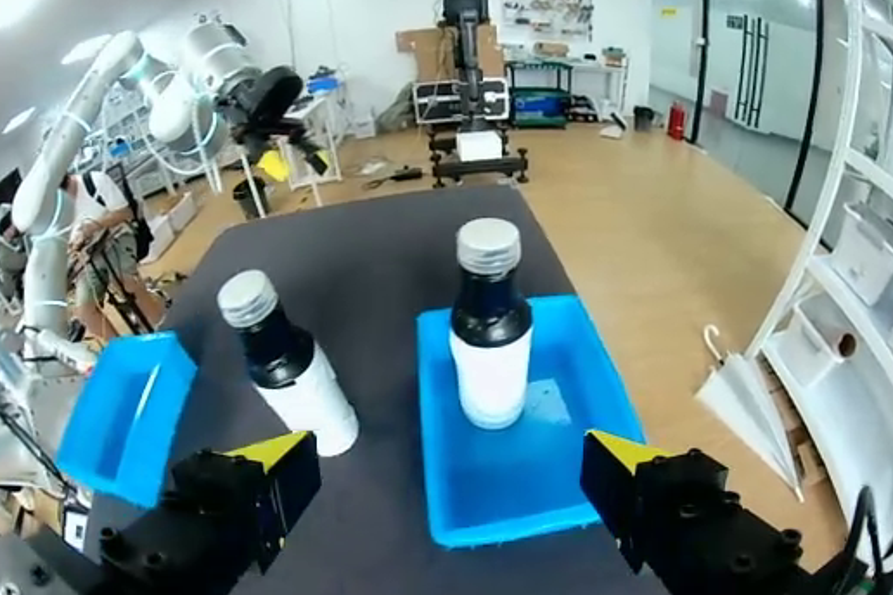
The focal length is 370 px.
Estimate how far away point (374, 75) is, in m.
3.424
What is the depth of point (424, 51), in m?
3.107
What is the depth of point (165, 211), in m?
2.279
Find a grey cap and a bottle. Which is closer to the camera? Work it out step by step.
Grey cap: pixel (488, 243), depth ~ 22.3 cm
Bottle: pixel (291, 372), depth ~ 24.6 cm
Compare the depths: 22.3 < 24.6
Closer to the camera: grey cap
